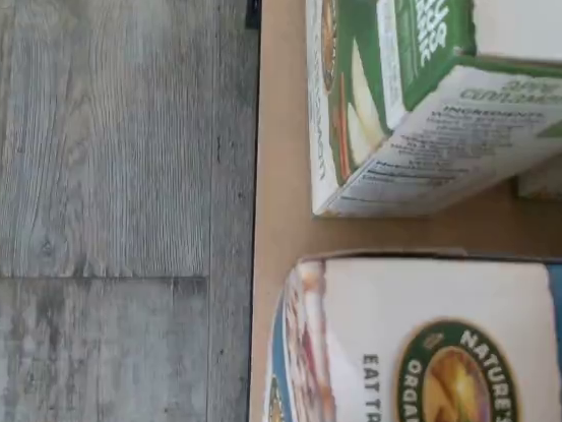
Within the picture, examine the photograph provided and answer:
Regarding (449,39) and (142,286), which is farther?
(142,286)

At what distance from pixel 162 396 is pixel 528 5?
0.318 meters

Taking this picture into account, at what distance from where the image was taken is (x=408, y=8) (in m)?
0.149

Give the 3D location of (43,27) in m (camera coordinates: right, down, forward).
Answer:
(-0.158, -0.121, 0.414)

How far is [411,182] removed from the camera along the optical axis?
227 mm

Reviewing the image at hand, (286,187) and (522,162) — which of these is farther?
(286,187)

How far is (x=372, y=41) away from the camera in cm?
18.2

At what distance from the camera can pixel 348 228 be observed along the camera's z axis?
31.9 centimetres

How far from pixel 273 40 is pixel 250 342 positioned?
182 millimetres

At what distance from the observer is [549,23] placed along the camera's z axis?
0.125m

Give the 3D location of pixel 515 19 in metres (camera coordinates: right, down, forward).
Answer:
(0.048, -0.039, 0.125)

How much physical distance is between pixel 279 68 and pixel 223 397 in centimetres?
19.9

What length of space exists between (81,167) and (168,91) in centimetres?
7.5

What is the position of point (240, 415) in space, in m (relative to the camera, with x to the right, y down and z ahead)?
(-0.025, 0.125, 0.376)

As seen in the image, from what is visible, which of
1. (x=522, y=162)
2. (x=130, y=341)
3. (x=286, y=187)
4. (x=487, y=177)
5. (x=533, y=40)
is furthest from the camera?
(x=130, y=341)

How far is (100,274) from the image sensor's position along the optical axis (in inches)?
15.21

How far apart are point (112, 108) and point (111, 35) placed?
0.051m

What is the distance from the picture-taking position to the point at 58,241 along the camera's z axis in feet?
1.275

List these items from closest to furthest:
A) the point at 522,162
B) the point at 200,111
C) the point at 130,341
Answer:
the point at 522,162 → the point at 130,341 → the point at 200,111

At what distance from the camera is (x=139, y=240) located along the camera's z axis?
39.2 centimetres

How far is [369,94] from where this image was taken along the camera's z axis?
187mm

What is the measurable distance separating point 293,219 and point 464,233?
91 mm

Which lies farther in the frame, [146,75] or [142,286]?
[146,75]
